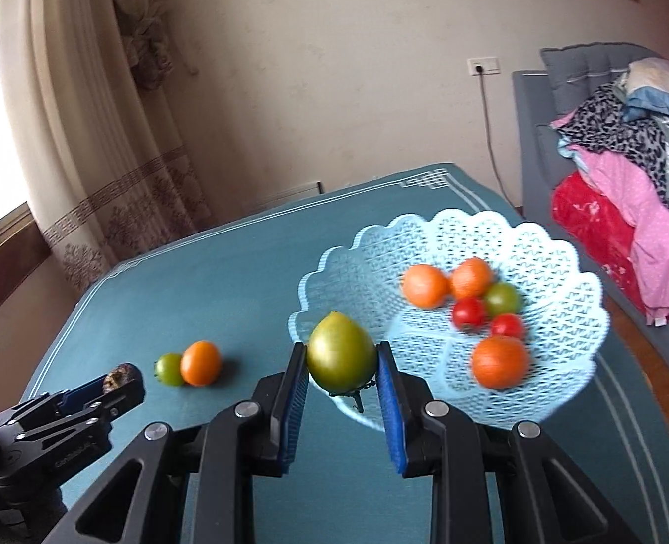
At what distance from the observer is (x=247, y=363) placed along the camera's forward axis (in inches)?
10.56

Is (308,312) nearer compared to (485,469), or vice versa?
(485,469)

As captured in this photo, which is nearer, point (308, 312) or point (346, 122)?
point (308, 312)

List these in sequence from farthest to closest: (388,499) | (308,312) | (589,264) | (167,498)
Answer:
(589,264)
(308,312)
(388,499)
(167,498)

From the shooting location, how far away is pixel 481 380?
164 millimetres

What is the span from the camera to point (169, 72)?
0.98 meters

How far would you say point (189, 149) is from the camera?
4.390ft

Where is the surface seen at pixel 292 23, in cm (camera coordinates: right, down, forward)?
(-19.9, -114.1, 104.8)

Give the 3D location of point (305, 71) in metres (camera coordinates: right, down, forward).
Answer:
(-0.140, -0.926, 1.188)

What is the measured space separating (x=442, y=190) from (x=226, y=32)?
134.8 cm

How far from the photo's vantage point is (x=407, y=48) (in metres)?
1.13

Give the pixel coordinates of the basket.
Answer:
(567, 263)

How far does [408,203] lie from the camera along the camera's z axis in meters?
0.43

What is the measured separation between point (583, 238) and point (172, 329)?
1.48 metres

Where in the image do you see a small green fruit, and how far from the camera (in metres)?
(170, 369), 0.252 metres

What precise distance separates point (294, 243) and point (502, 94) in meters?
1.51

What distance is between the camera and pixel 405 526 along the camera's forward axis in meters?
0.12

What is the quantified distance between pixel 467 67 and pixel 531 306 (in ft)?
4.92

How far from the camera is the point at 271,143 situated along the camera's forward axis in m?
1.37
